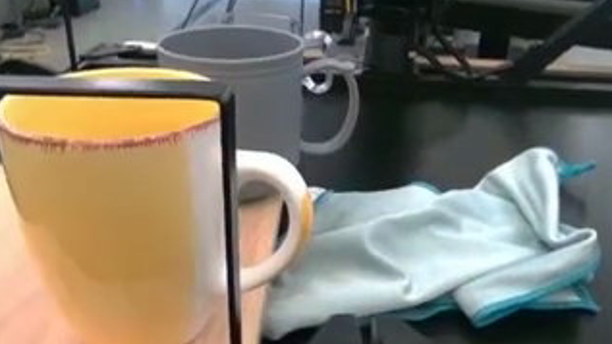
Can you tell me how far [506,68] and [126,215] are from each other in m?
0.629

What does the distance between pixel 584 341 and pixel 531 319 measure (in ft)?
0.101

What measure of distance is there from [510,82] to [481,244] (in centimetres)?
40.3

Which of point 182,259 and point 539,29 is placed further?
point 539,29

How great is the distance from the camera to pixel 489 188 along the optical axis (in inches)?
19.78

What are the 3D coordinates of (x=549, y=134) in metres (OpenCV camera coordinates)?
(0.245, -0.037, 0.635)

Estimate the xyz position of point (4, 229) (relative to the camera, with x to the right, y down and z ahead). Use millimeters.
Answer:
(-175, 33, 362)

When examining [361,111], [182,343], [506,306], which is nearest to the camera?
[182,343]

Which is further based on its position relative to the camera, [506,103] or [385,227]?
[506,103]

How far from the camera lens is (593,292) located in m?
0.387

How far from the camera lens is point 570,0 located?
0.948m

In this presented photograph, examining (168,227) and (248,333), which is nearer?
(168,227)

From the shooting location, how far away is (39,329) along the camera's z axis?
0.276m

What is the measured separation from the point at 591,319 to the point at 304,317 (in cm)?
17.3

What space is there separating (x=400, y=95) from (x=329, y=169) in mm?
225

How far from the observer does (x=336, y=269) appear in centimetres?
36.6

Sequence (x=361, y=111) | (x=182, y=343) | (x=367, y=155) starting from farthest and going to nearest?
(x=361, y=111), (x=367, y=155), (x=182, y=343)

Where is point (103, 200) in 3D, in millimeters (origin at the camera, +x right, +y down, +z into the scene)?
(-68, 10, 210)

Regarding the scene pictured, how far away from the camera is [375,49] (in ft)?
2.441

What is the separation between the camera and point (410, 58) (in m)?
0.749

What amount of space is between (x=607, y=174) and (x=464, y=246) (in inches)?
8.93

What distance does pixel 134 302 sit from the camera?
0.235 m

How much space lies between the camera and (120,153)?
20.4 centimetres
